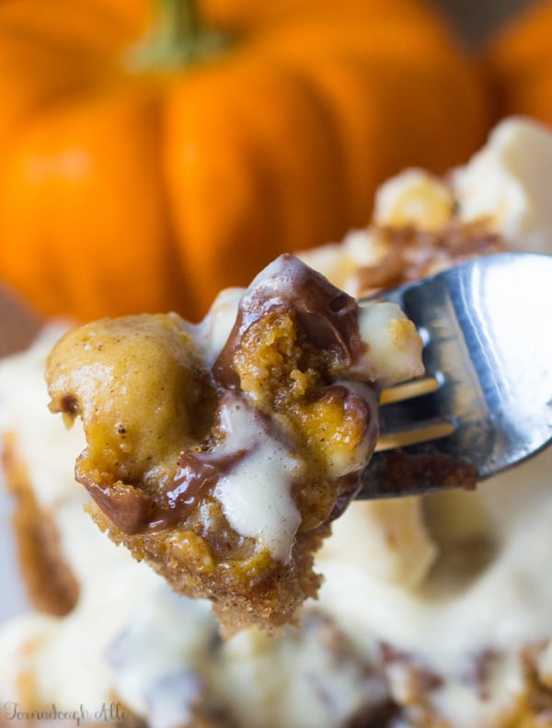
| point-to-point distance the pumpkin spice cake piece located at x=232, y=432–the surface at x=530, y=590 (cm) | 7 |
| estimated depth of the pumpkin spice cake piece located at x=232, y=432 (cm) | 15 |
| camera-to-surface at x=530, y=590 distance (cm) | 20 |
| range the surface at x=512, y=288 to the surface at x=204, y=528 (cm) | 6 |
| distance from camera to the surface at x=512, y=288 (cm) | 18 |
